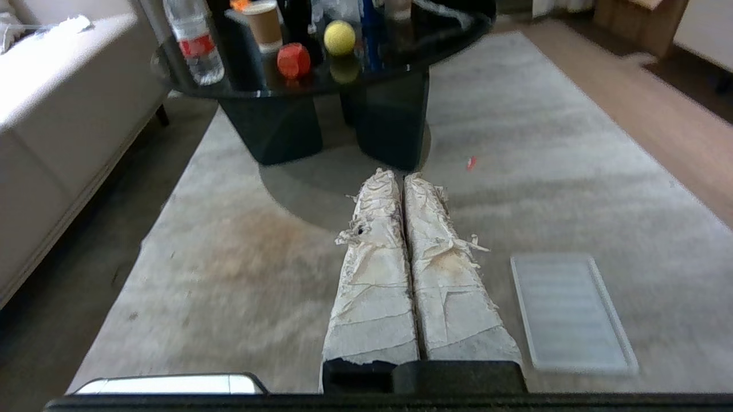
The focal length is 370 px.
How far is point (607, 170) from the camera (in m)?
1.069
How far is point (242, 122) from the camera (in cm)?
114.6
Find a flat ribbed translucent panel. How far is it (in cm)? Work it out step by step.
Position in the image: (572, 312)
Edge pixels: (523, 326), (614, 306)
Span in pixels = sqrt((614 - 523)^2 + (326 - 306)^2) = 93 px
Physical span ≈ 19.6 cm
Depth = focal length * physical span / span in pixels = 370 * 19.6 / 93 = 78.0 cm
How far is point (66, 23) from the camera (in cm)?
129.5
